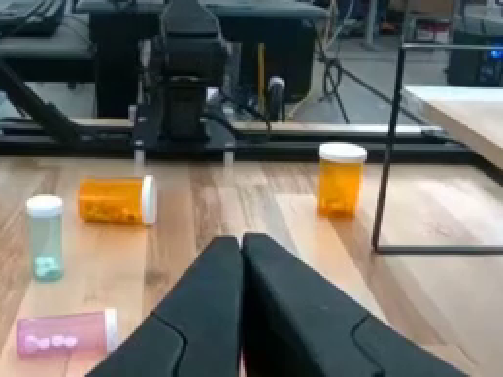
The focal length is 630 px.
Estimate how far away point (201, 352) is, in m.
0.07
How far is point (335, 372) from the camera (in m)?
0.06
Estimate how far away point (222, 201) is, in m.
0.68
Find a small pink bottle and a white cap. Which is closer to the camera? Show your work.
Small pink bottle: at (76, 333), depth ≈ 42.8 cm
White cap: at (338, 152), depth ≈ 65.5 cm
Compare the depths: 42.8 < 65.5
Answer: small pink bottle
